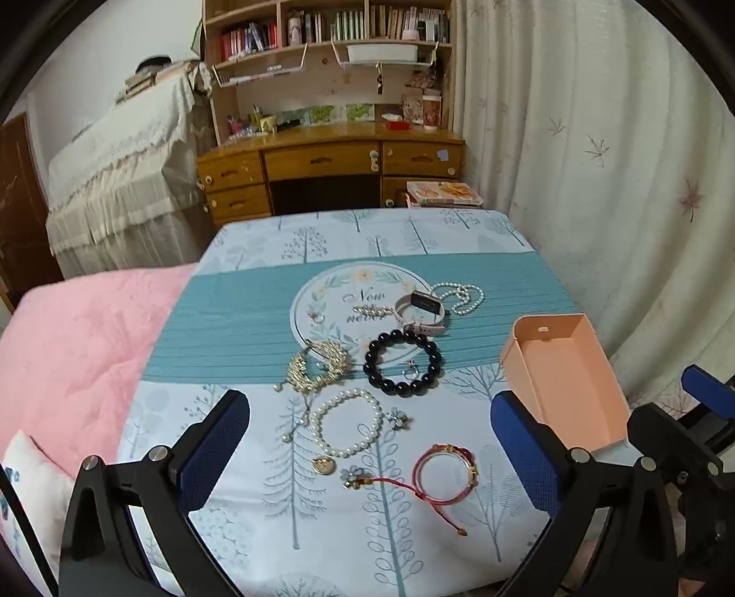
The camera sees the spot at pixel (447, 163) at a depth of 1.08 meters.
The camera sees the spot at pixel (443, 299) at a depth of 0.40 meters.
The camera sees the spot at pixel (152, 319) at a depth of 0.56 meters.
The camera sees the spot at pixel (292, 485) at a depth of 0.22 meters.
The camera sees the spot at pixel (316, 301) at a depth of 0.40 meters.
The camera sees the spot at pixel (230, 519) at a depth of 0.19 meters.
